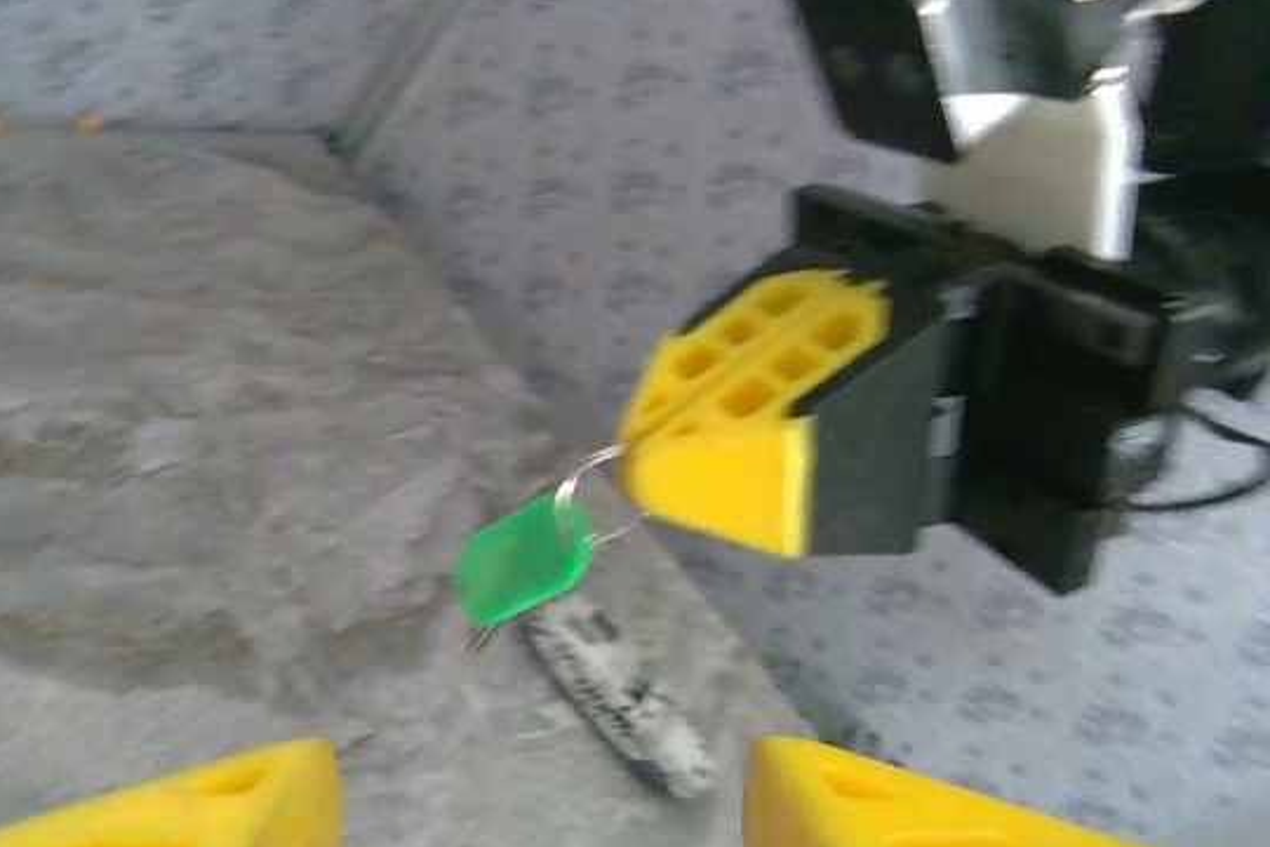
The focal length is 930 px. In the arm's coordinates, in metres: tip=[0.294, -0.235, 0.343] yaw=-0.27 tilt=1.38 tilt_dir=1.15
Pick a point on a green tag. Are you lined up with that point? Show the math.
Green tag: pixel (530, 556)
Going straight down, the gripper lands: below the picture
Gap right in the picture ~ 0.032 m
Gap up in the picture ~ 0.086 m
Picture right, in the arm's axes = (cos(yaw), sin(yaw)) = (cos(-0.27), sin(-0.27)) = (0.964, -0.267)
Picture up, in the arm's axes = (-sin(yaw), cos(yaw)) = (0.267, 0.964)
Move = gap right * picture right + gap up * picture up = 0.032 * (0.964, -0.267) + 0.086 * (0.267, 0.964) = (0.054, 0.074) m
Goal = tip + move = (0.294, -0.235) + (0.054, 0.074) = (0.348, -0.161) m
Distance to move = sqrt(0.054**2 + 0.074**2) = 0.092 m
Lined up (within 0.02 m)? 0.092 >= 0.02, so no
